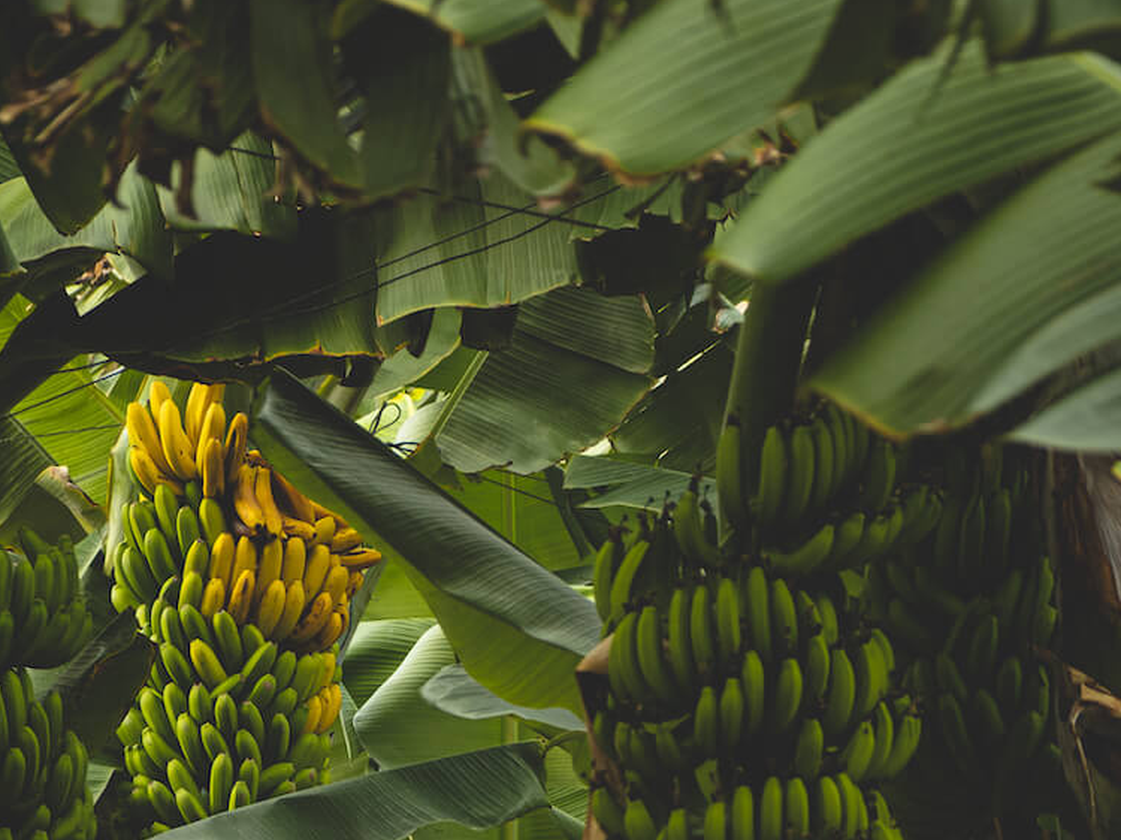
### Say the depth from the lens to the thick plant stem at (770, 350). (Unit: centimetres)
215.7 centimetres

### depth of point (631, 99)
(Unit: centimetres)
153.0 centimetres

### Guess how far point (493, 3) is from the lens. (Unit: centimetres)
151.2 centimetres

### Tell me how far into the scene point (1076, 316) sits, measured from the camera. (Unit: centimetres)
152.3 centimetres

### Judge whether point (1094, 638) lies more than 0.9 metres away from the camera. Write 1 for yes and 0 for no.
1

